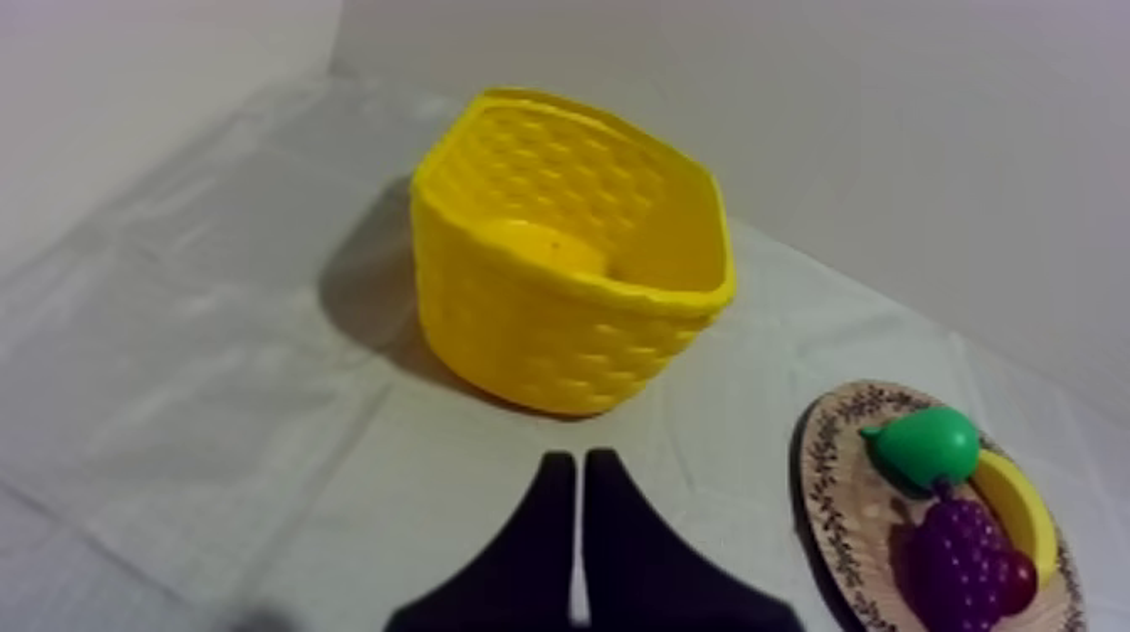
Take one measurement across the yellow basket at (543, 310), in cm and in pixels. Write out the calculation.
True span ≈ 17.1 cm
Opposite edges: (415, 176), (693, 334)
Apparent span = √((693 - 415)² + (334 - 176)²) = 320 px
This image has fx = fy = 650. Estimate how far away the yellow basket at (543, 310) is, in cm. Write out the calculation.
Distance = focal length · true span / apparent span = 650 · 17.1 / 320 = 34.7 cm
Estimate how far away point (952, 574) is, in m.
0.338
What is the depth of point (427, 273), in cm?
34.7
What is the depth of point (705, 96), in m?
0.621
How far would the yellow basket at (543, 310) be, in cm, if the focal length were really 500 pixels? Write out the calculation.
Distance = focal length · true span / apparent span = 500 · 17.1 / 320 = 26.7 cm
